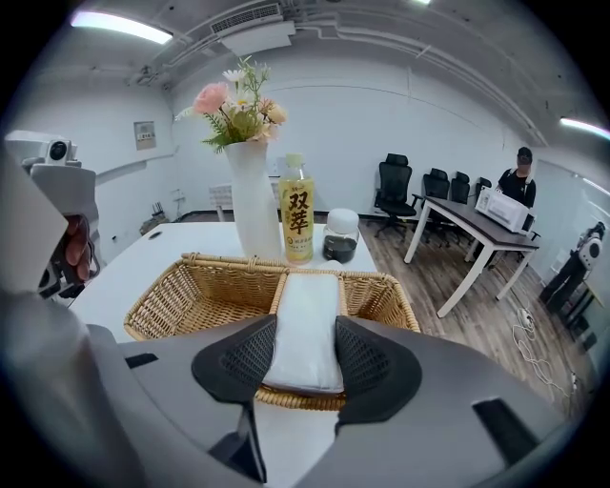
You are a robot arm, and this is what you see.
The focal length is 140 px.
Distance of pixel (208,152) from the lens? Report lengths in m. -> It's 1.965 metres away.
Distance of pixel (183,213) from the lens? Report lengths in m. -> It's 2.462 metres away.
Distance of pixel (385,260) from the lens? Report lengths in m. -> It's 1.419 metres away.
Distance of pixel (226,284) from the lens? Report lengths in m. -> It's 0.190 metres away.
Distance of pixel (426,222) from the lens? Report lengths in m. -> It's 2.060 metres away.
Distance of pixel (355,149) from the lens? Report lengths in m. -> It's 1.775 metres away.
